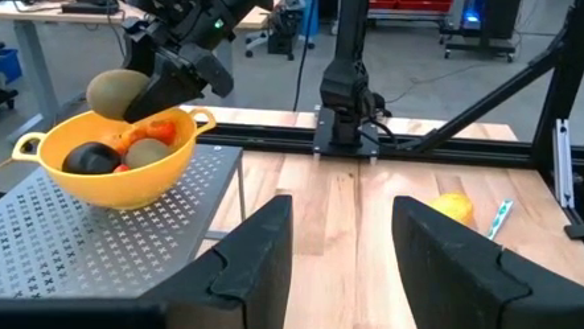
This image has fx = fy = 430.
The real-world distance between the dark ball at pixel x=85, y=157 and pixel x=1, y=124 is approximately 2.92 metres.
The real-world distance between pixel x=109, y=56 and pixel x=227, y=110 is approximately 3.23 metres.
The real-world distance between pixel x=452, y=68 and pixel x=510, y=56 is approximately 0.72 metres.
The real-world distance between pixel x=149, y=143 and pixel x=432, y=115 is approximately 2.71 metres.
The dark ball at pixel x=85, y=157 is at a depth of 0.42 metres.
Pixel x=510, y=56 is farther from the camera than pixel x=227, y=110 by 2.92 metres.
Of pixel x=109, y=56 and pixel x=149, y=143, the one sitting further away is pixel x=109, y=56.
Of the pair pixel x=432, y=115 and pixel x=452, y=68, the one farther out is pixel x=452, y=68.
